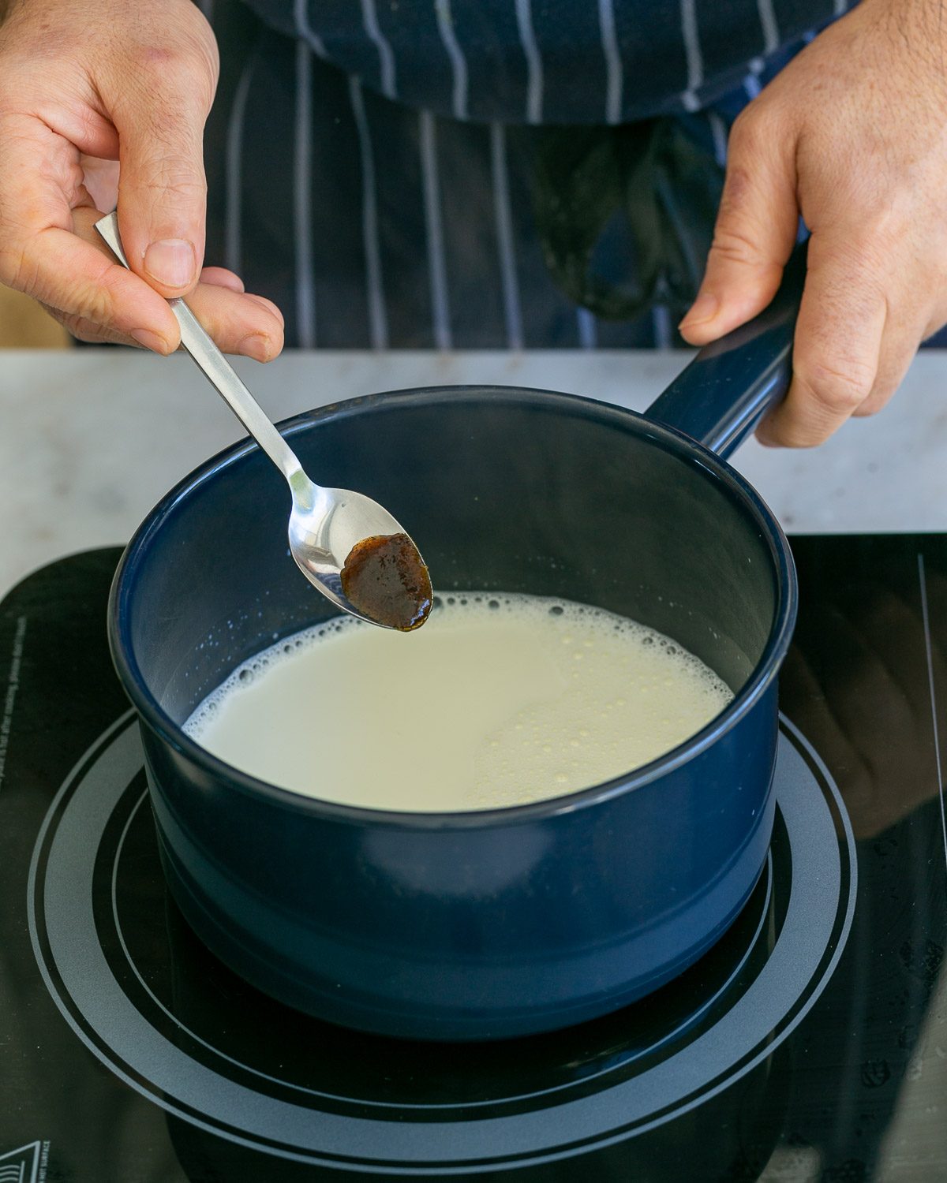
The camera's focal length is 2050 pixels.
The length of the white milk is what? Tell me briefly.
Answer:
Best guess, 14.9 centimeters.
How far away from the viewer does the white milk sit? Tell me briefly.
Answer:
Its depth is about 55.9 centimeters.
